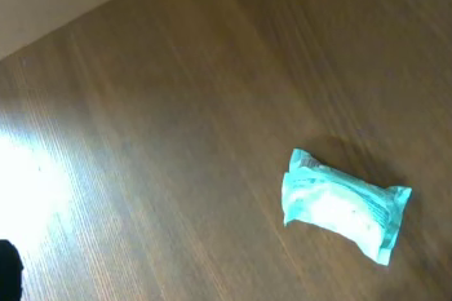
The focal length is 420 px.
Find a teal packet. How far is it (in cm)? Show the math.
Location: (333, 202)
Opposite edges: (283, 186), (399, 227)
Span in pixels = √((399 - 283)² + (227 - 186)²) = 123 px
Real span ≈ 11.3 cm
Distance from the camera = focal length × real span / span in pixels = 420 × 11.3 / 123 = 38.6 cm
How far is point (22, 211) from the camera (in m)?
0.460
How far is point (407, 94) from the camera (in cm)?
45.7
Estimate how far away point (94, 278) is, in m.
0.427
